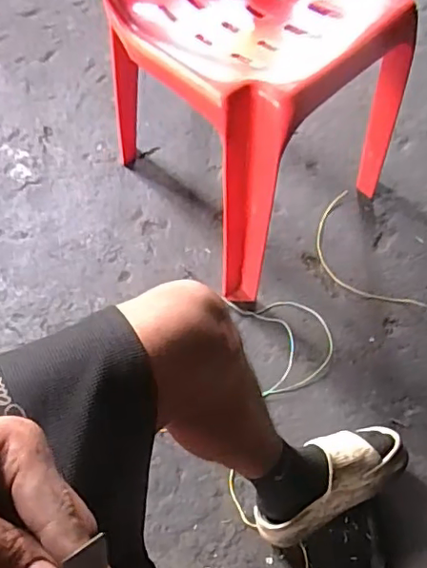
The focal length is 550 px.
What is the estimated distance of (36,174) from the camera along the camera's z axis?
1209 millimetres

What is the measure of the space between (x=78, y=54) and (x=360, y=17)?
0.724 meters

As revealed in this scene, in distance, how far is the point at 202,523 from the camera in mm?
835

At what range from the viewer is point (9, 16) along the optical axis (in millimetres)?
1409

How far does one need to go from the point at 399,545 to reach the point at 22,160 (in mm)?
1025

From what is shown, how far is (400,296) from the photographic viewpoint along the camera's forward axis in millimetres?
1042

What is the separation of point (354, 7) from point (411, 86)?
20.03 inches

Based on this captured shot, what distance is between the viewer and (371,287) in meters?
1.059

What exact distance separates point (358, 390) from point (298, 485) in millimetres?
249

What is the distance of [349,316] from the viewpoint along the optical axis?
3.388ft

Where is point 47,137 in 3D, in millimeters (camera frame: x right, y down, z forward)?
(-334, -271, 1254)

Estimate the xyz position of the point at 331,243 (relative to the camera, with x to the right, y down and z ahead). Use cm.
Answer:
(23.2, -6.3, 111.8)

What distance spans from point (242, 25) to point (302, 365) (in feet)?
1.707

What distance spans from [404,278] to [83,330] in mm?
753

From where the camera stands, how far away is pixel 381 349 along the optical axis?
992mm

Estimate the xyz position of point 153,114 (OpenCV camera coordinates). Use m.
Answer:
(-0.120, -0.328, 1.294)

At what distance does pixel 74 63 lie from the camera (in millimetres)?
1361

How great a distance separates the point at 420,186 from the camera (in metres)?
1.164
